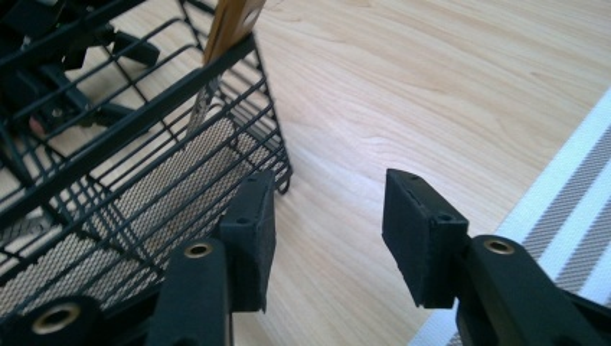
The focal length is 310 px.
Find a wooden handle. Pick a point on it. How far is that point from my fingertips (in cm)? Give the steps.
Where the fingertips would meet: pixel (329, 191), depth ≈ 11.2 cm
Wooden handle: pixel (237, 15), depth ≈ 10.1 cm
Forward = object depth - fingertip depth = 10.1 - 11.2 = -1.1 cm
Right of the fingertips ≈ -3.1 cm
Down from the fingertips ≈ -5.8 cm
Total distance = √(forward² + right² + down²) = √((-1.1)² + (-3.1)² + (-5.8)²) = 6.7 cm
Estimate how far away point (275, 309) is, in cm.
18.7
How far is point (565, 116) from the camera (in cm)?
23.1
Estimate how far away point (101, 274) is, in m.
0.198
